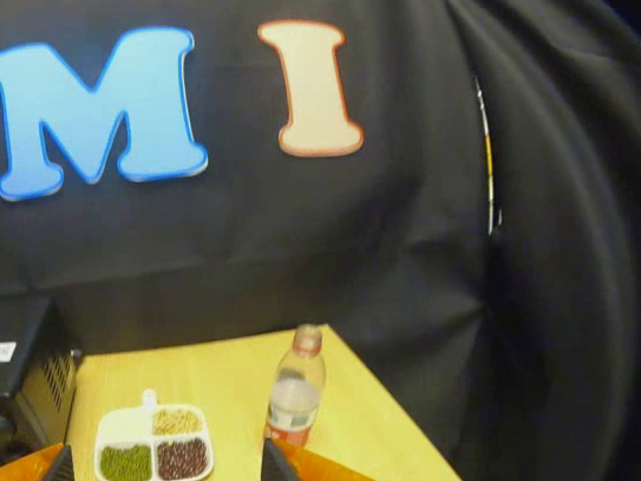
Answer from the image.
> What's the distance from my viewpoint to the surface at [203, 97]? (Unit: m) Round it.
0.56 m.
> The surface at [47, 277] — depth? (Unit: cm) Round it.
Looks like 49 cm.
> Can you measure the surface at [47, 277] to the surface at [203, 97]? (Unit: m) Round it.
approx 0.43 m
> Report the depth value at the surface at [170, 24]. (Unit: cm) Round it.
The depth is 51 cm.
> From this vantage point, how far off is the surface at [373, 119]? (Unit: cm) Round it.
About 72 cm.
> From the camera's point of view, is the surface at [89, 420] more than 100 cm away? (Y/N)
N
